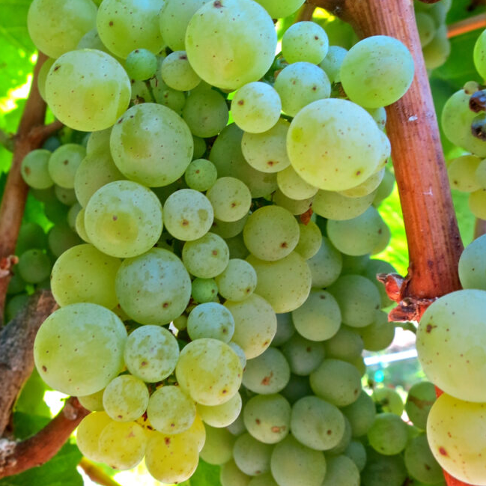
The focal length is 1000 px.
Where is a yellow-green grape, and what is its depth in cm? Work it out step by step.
Position in the image: (80, 348)
Endpoints: (46, 383), (114, 314)
Size in the image = √((114 - 46)² + (383 - 314)²) = 97 px
Real size ≈ 1.5 cm
Depth = focal length · real size / size in the image = 1000 · 1.5 / 97 = 15.5 cm
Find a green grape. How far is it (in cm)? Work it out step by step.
Position in the image: (335, 144)
Endpoints: (290, 126), (383, 165)
Size in the image = √((383 - 290)² + (165 - 126)²) = 101 px
Real size ≈ 1.5 cm
Depth = focal length · real size / size in the image = 1000 · 1.5 / 101 = 14.9 cm
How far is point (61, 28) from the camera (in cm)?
19.9
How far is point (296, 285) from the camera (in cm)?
18.2
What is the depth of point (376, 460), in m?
0.243
